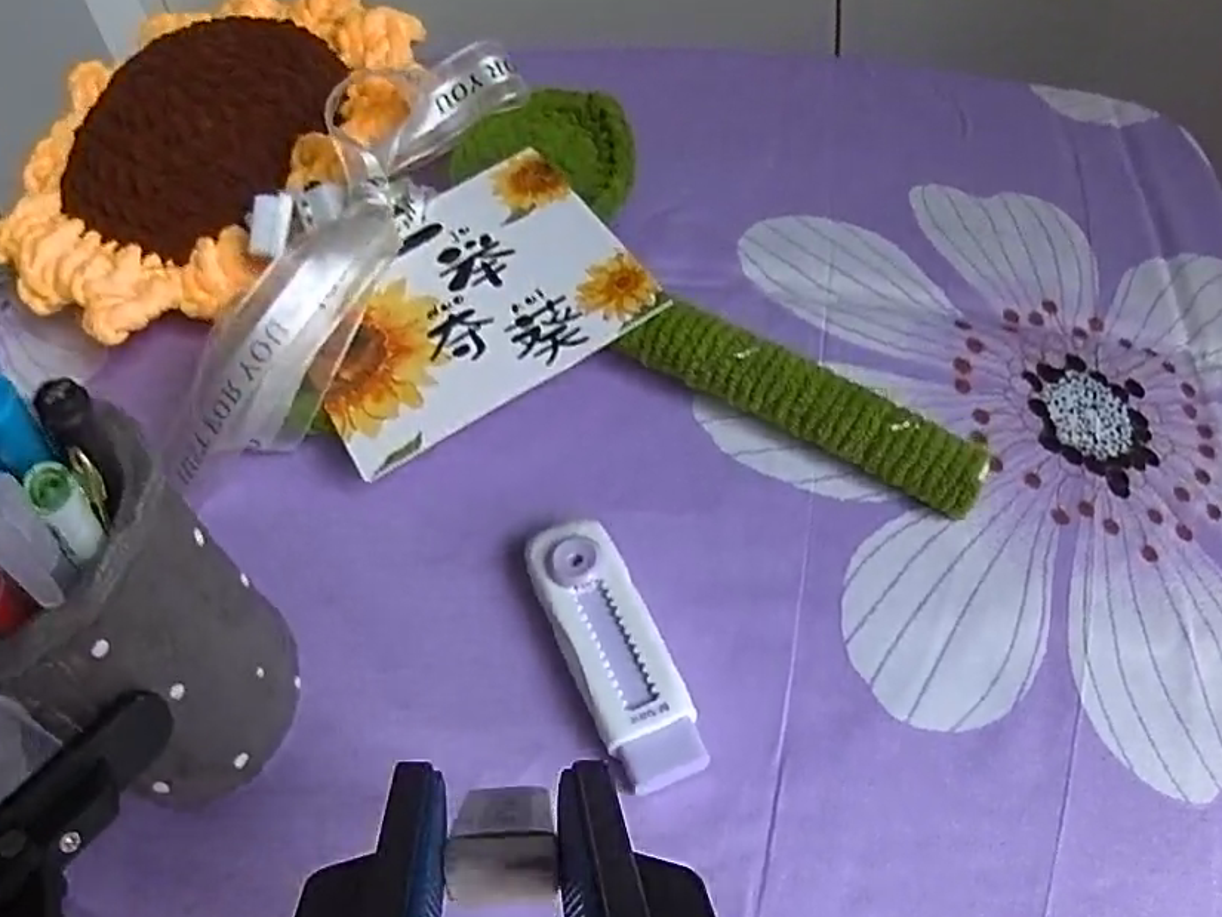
Operator: If the robot kept only the right half of the image, would the crocheted sunflower still be visible?
Robot: No
Operator: If the crocheted sunflower and the sunflower card at (508, 285) were packed in a box in reverse order from how the photo shows them, which side would the crocheted sunflower be on, right or left?
Robot: Right
